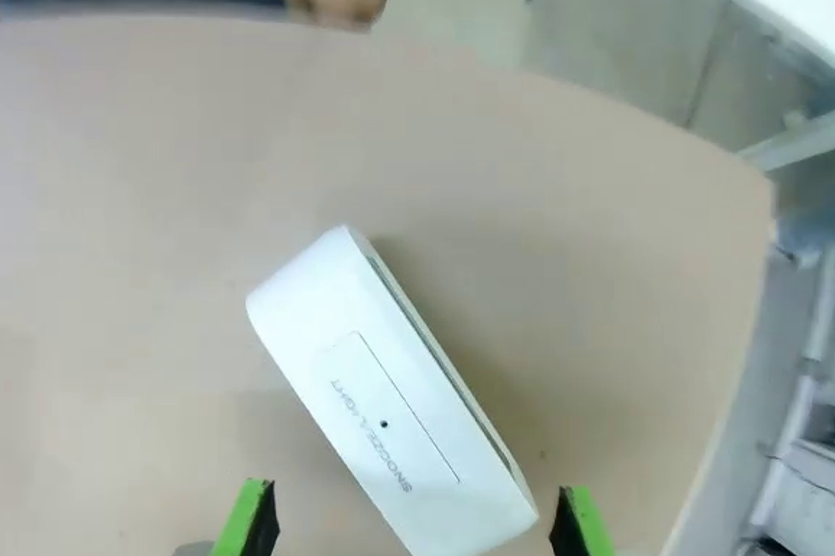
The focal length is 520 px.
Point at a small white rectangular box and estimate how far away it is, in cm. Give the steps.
Location: (383, 418)
Opposite edges: (293, 259), (489, 549)
Size in pixels = √((489 - 293)² + (549 - 259)²) = 350 px
Actual size ≈ 13.0 cm
Distance = focal length · actual size / size in pixels = 520 · 13.0 / 350 = 19.3 cm
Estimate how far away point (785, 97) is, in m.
0.959
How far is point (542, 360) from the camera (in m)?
0.238
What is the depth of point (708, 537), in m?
1.065
